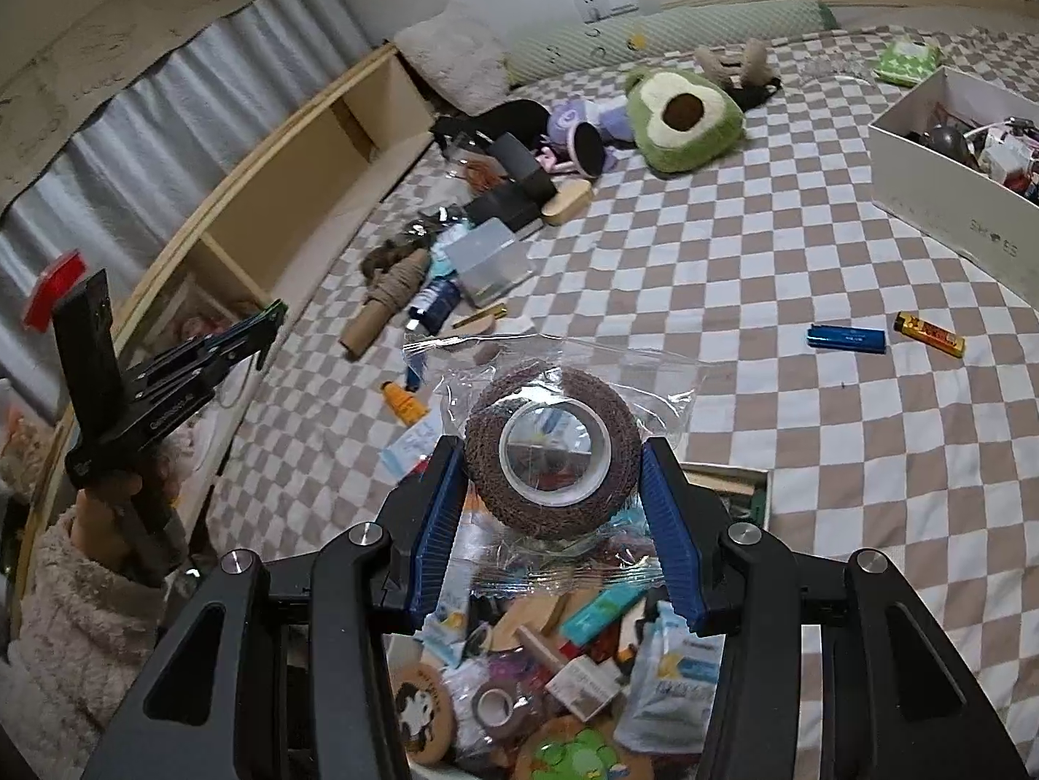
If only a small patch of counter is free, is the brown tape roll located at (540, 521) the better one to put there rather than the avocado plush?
yes
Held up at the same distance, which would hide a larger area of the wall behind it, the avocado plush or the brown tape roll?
the avocado plush
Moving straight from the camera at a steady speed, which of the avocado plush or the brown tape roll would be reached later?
the avocado plush
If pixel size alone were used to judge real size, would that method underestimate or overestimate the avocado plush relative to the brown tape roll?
underestimate
